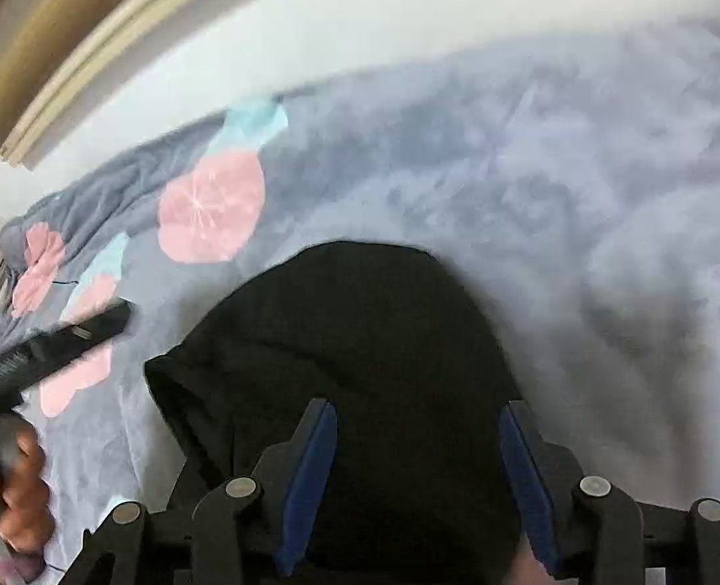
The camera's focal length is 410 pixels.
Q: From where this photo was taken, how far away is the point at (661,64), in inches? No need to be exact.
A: I'd estimate 11 inches.
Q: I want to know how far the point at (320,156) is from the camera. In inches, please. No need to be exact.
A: Roughly 16 inches from the viewpoint.
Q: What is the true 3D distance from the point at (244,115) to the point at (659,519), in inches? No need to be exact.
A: ~24 inches
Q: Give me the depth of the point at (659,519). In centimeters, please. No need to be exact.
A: The point at (659,519) sits about 6 centimeters away.
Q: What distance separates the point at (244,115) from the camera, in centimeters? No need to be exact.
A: I'd estimate 53 centimeters.
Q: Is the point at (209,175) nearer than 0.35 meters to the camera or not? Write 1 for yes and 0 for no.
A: 0
